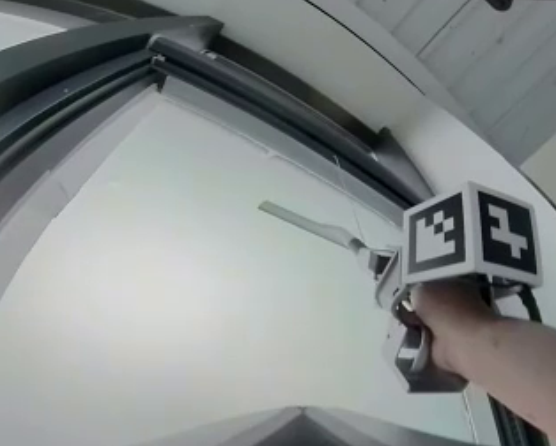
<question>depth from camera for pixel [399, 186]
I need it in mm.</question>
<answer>Approximately 640 millimetres.</answer>
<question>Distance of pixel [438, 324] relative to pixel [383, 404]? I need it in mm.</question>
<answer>Around 197 millimetres, point to point.</answer>
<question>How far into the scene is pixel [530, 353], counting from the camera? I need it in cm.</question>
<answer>The depth is 10.8 centimetres.</answer>
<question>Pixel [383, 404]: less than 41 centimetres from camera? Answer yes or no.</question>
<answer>yes</answer>
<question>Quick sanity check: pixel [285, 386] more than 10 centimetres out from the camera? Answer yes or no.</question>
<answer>yes</answer>
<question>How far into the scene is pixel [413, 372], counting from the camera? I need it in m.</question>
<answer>About 0.178 metres.</answer>
